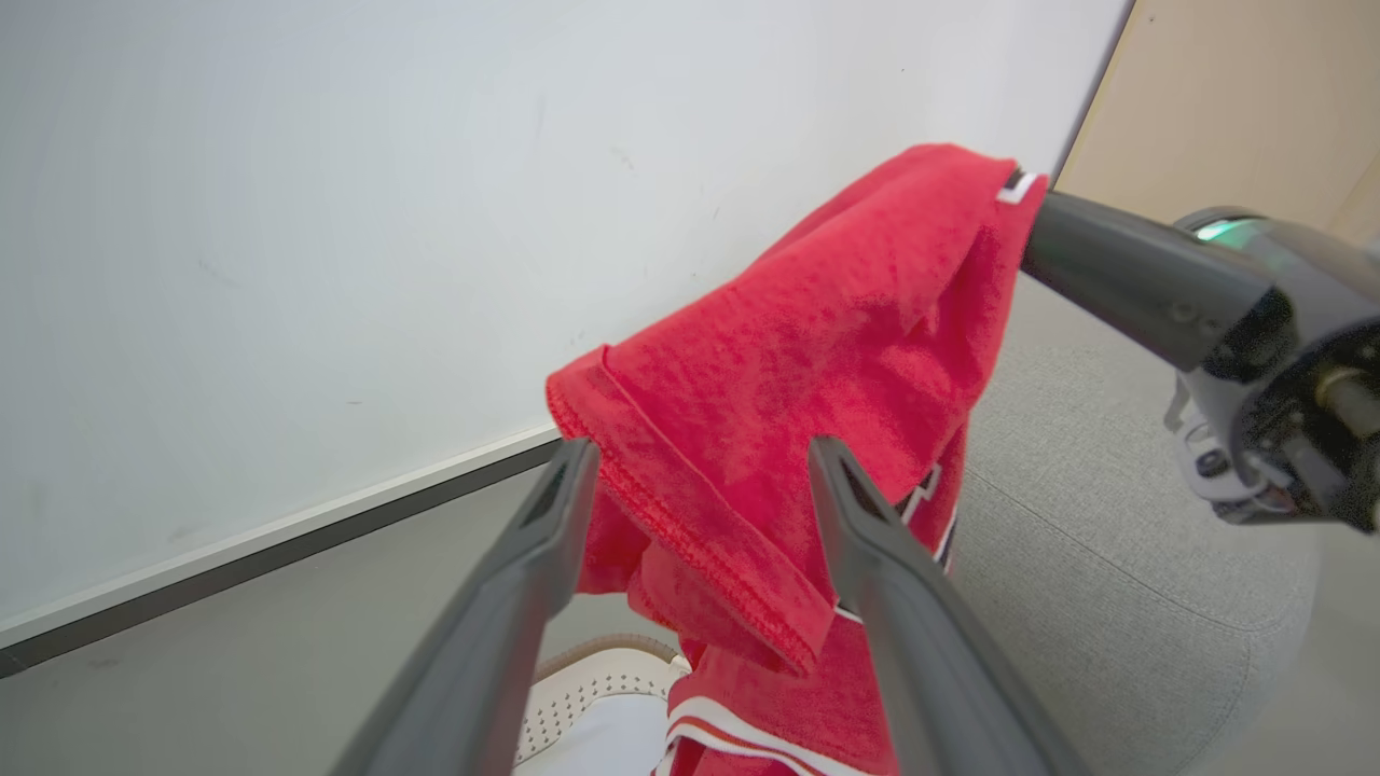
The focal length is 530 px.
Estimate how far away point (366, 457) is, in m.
0.632
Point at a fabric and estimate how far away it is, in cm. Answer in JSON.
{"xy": [841, 346], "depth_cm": 12.6}
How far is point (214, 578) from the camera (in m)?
0.580
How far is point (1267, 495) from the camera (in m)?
0.130
